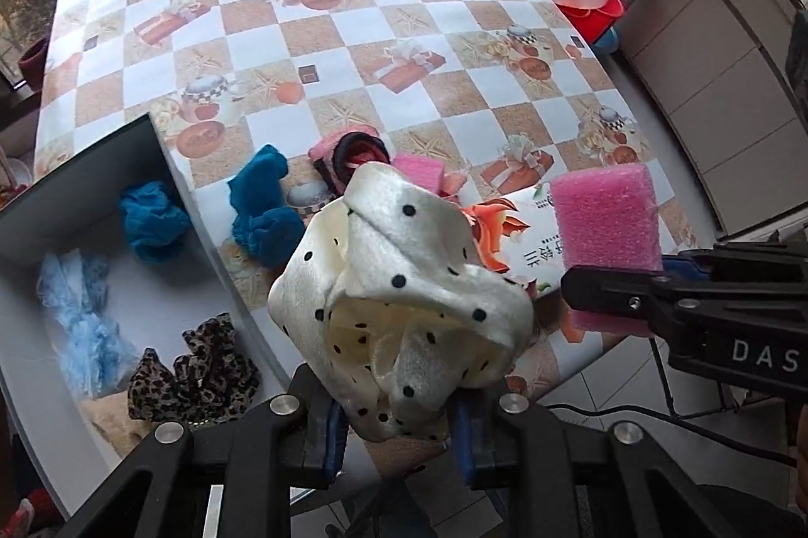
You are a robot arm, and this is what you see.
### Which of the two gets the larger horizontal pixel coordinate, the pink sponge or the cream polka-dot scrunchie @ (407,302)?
The pink sponge

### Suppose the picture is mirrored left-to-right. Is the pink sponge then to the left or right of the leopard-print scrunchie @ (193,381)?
Left

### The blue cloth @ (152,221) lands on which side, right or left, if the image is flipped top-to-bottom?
Left

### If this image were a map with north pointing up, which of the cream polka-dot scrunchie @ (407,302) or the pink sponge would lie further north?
The pink sponge

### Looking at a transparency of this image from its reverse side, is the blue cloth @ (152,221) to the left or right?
Right

